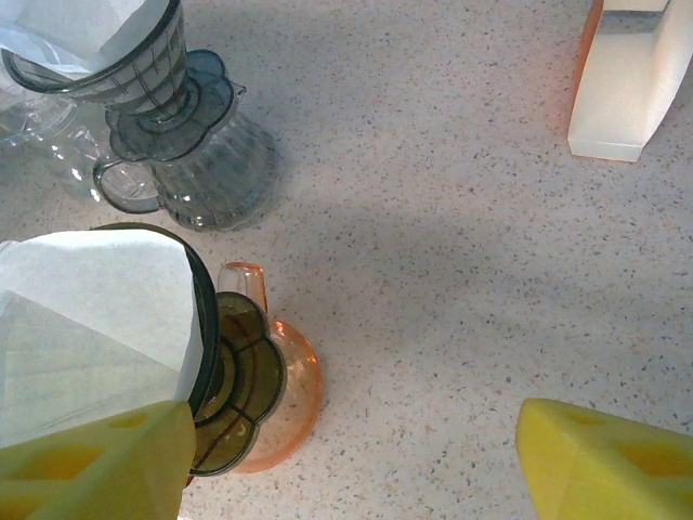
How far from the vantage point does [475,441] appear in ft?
0.872

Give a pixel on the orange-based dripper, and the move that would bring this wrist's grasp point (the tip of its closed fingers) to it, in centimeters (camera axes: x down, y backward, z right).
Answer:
(233, 379), offset (2.3, -11.9, -5.9)

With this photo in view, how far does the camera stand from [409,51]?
0.396 m

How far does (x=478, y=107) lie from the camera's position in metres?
0.358

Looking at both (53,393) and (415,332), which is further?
(415,332)

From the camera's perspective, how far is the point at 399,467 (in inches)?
10.58

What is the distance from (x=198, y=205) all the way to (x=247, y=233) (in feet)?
0.159

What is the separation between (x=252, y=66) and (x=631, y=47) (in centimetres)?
34.2

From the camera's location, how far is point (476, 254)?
0.311 m

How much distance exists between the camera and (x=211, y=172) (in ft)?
0.992

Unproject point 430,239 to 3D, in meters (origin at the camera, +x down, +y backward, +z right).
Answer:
(-0.018, -0.322, 0.062)

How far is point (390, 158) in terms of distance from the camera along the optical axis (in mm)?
356

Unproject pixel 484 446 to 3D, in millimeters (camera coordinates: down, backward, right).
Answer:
(114, -263, 85)

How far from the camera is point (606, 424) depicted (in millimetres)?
76

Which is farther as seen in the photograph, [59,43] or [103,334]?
[59,43]

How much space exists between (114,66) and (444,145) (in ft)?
0.796

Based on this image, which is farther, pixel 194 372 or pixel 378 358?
pixel 378 358

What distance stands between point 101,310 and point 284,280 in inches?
6.49
